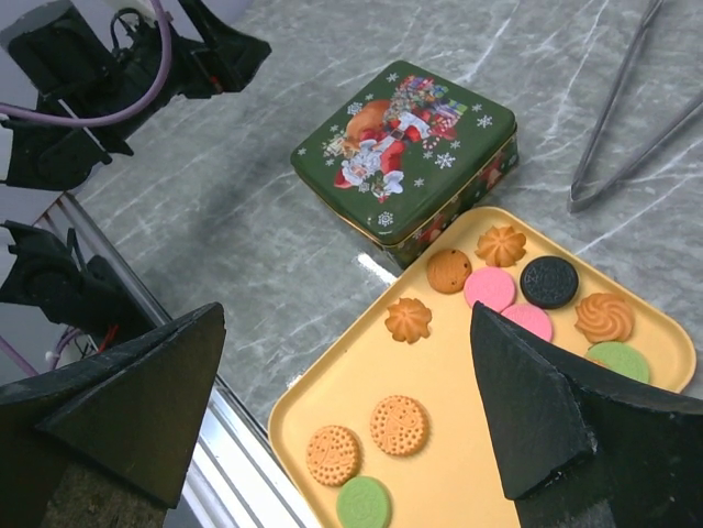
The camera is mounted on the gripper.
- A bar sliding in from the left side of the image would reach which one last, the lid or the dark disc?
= the dark disc
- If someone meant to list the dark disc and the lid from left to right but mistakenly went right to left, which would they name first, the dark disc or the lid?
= the dark disc
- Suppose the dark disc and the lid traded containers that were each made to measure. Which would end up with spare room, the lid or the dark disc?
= the dark disc
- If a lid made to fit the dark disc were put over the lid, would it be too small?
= yes
